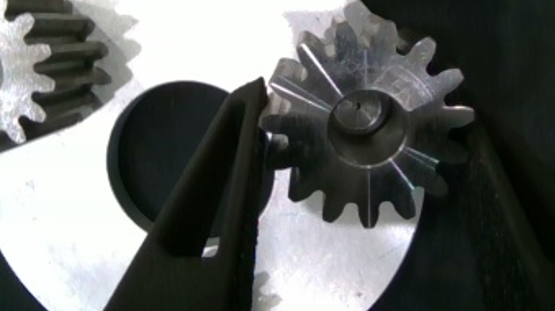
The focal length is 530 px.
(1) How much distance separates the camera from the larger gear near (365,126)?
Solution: Roughly 112 millimetres from the viewpoint.
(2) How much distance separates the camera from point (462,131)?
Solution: Roughly 107 millimetres from the viewpoint.
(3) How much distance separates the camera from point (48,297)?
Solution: Roughly 175 millimetres from the viewpoint.
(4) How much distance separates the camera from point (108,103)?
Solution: Roughly 155 millimetres from the viewpoint.
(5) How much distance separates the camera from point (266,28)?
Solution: Roughly 145 millimetres from the viewpoint.
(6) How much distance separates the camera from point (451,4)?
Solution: Roughly 146 millimetres from the viewpoint.
